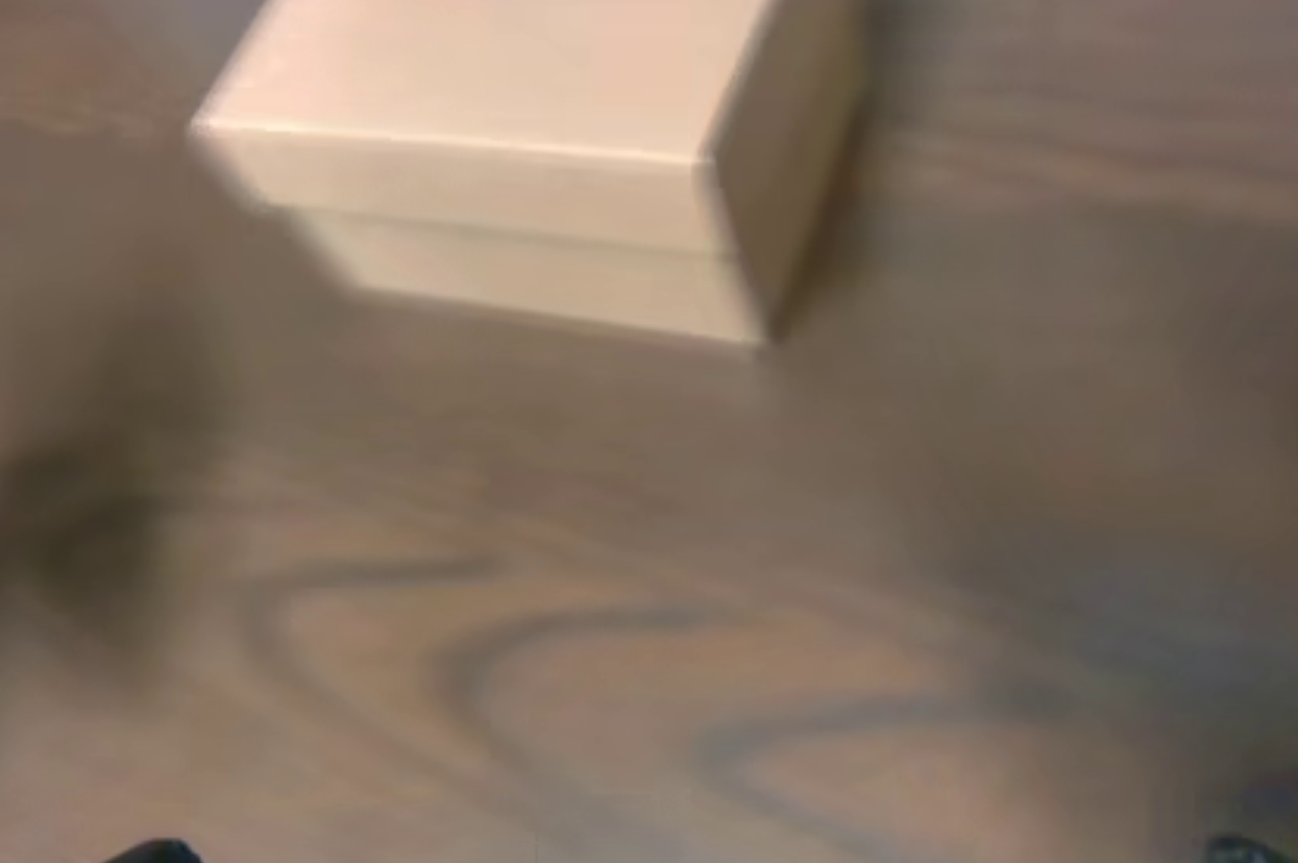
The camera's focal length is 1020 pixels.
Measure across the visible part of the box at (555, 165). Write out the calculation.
Real span ≈ 22.2 cm
Edges: (220, 165), (833, 165)
Apparent span = 833 - 220 = 613 px
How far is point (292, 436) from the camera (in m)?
0.419
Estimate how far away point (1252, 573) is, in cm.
29.9
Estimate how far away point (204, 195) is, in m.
0.497
